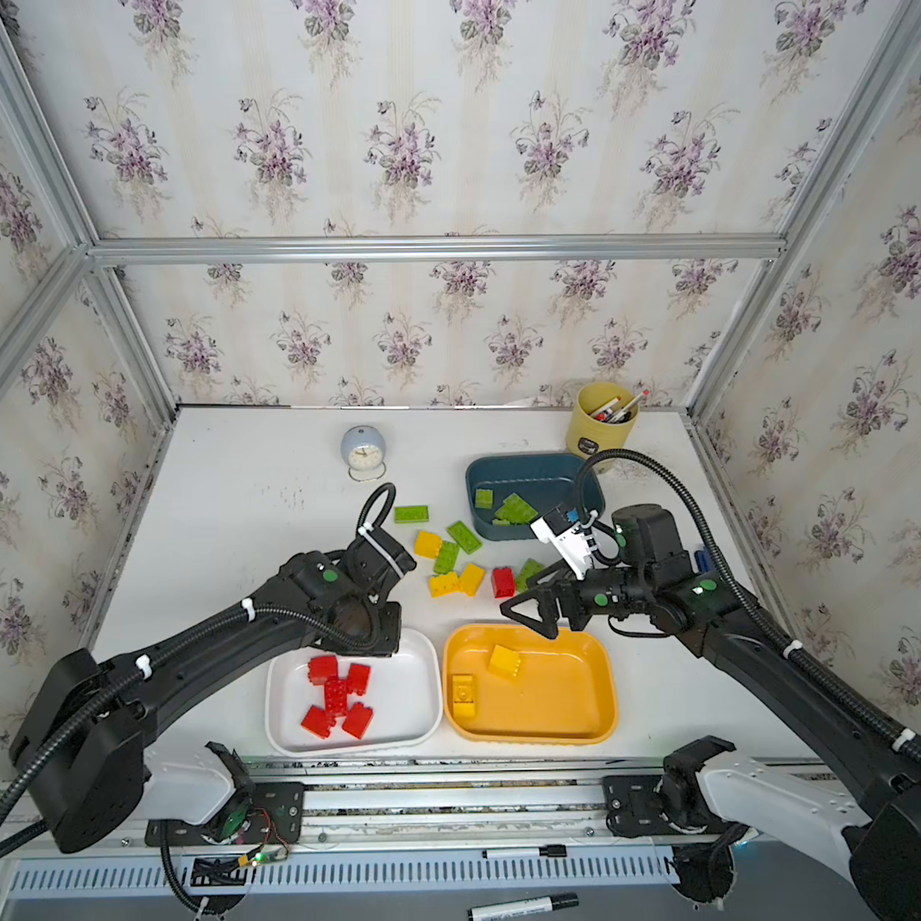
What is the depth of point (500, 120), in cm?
88.6
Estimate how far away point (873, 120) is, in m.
0.819
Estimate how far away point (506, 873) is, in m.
0.707
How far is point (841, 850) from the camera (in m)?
0.468
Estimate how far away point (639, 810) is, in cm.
74.2
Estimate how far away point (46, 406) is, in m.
0.887
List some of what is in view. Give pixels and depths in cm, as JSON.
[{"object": "yellow curved lego brick", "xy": [463, 681], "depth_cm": 84.5}]
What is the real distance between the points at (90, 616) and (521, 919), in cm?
80.2
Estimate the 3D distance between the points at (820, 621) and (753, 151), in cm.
77.4
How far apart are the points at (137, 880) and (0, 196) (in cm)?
92.8
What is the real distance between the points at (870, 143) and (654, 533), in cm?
72.8
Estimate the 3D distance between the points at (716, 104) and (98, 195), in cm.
100.9
